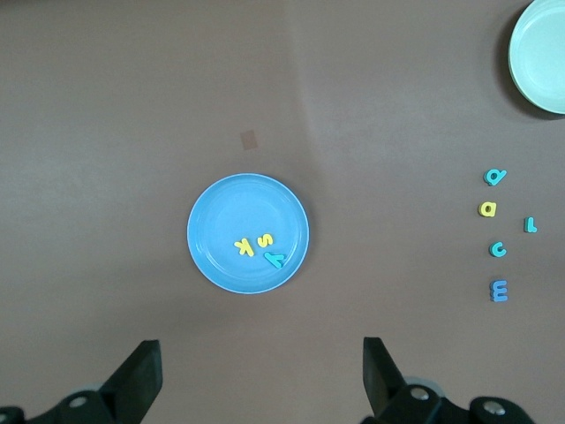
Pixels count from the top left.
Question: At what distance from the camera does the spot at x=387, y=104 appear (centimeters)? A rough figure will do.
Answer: about 56 cm

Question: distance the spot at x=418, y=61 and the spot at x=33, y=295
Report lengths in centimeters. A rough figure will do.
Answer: about 76 cm

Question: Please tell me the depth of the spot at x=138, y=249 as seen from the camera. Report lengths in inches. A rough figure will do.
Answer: about 23 in

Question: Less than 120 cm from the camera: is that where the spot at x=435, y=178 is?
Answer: yes

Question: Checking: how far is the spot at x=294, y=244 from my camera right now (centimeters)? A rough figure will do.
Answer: about 57 cm

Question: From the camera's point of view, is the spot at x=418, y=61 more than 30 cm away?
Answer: yes

